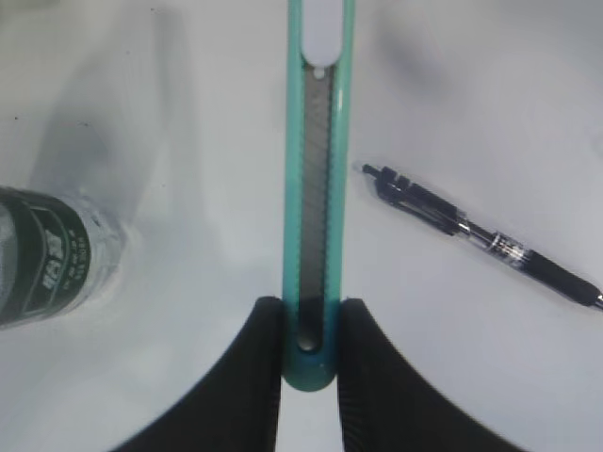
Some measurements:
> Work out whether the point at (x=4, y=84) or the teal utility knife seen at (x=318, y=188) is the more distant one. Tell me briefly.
The point at (x=4, y=84) is the more distant one.
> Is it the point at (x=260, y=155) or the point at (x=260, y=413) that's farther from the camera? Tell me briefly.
The point at (x=260, y=155).
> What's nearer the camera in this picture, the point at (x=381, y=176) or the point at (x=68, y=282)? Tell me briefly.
The nearer one is the point at (x=68, y=282).
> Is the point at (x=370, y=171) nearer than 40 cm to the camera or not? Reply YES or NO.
YES
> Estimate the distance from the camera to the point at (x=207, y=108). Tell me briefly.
Depth: 24.9 cm.
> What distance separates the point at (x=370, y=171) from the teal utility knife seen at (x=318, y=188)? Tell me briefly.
13.4 cm or so.
